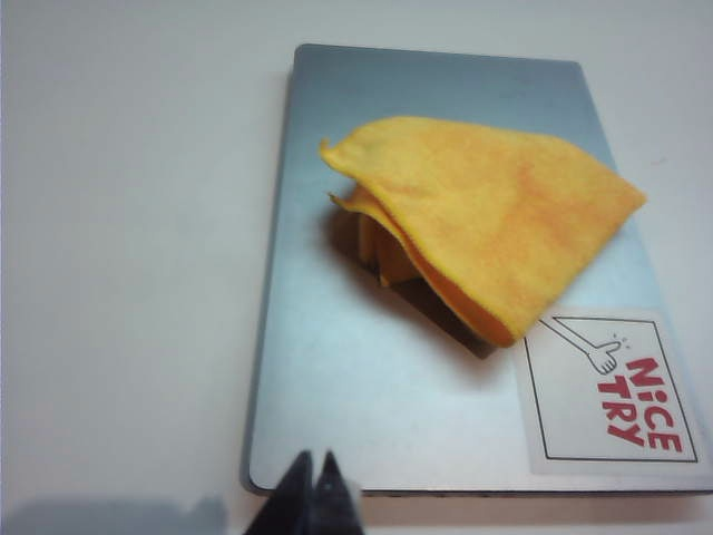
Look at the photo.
Which is farther out, pixel (575, 66) or pixel (166, 497)? Answer: pixel (575, 66)
Which is farther out, pixel (644, 499) or pixel (42, 139)? Answer: pixel (42, 139)
Which is farther out, pixel (267, 460) or pixel (606, 229)? Answer: pixel (606, 229)
distance camera pixel (66, 125) Answer: 0.364 m
For the log: distance between pixel (644, 499) and pixel (166, 497)? Answer: 0.235 m
I'm wondering how far pixel (575, 66) is from pixel (66, 125). Answer: 0.395 m
